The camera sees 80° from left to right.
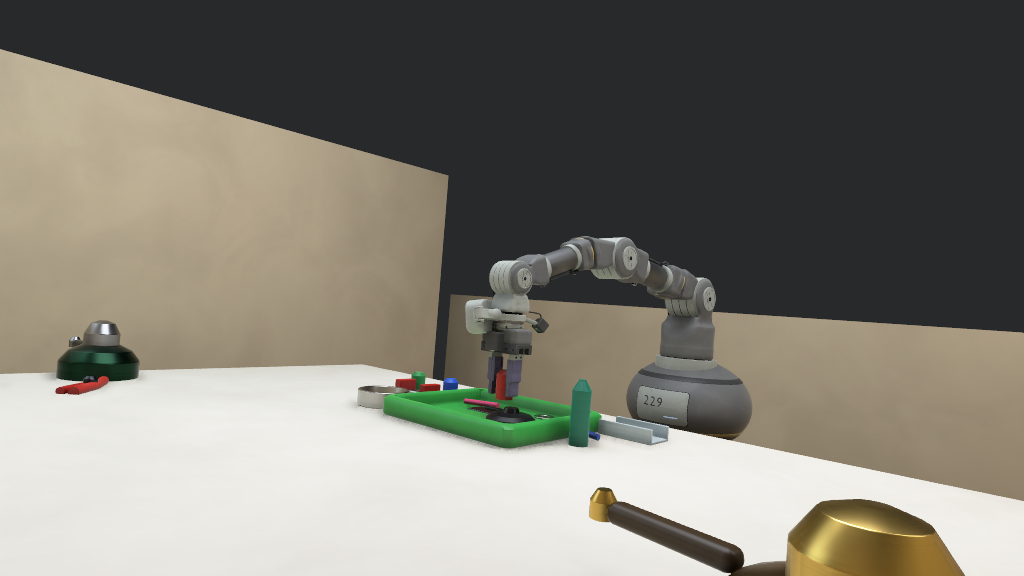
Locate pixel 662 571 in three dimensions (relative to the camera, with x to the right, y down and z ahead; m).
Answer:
(0.146, 0.274, 0.594)

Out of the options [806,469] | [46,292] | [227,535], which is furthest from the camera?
[46,292]

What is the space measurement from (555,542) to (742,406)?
109.6 centimetres

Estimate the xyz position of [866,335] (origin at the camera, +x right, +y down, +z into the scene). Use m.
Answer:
(1.232, 0.165, 2.131)

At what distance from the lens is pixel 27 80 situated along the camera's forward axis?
1849mm

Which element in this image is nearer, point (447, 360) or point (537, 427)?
point (537, 427)

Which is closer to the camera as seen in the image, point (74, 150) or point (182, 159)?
point (74, 150)

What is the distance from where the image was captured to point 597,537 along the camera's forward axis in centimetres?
67.0

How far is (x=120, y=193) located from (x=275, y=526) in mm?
1852

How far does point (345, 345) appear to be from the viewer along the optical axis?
2.716m

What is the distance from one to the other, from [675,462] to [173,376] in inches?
49.19

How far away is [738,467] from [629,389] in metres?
0.680

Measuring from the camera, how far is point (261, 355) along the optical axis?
242.9 centimetres

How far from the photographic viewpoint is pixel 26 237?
1862mm

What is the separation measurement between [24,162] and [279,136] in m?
0.839

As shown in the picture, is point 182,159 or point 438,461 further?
point 182,159

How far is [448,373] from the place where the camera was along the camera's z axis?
3.508m

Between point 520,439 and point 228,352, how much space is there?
5.499ft

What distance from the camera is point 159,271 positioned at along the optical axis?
7.026 ft

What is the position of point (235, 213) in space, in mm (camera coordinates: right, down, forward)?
(-1051, -283, 2331)

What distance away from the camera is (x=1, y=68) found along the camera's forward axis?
180.3 cm

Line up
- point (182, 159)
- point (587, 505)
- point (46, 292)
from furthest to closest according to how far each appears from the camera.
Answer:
point (182, 159) → point (46, 292) → point (587, 505)

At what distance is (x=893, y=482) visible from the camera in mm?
1020
